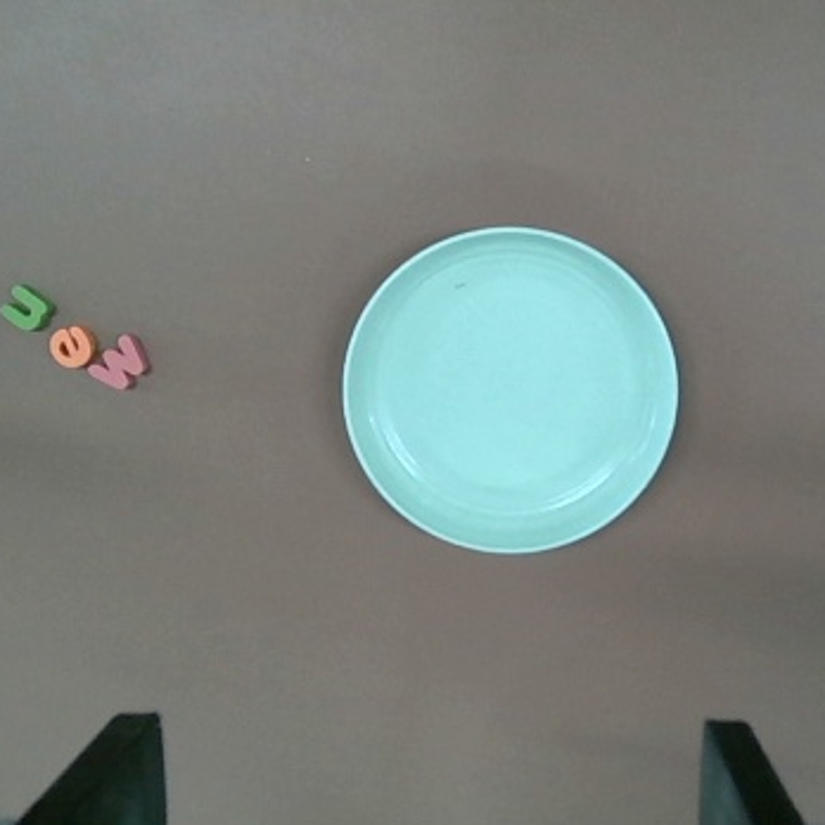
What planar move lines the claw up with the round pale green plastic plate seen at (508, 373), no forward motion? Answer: 0.019 metres right, then 0.034 metres up
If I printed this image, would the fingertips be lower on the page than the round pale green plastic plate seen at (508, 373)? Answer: yes
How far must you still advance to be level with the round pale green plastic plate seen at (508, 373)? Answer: 0.405 metres
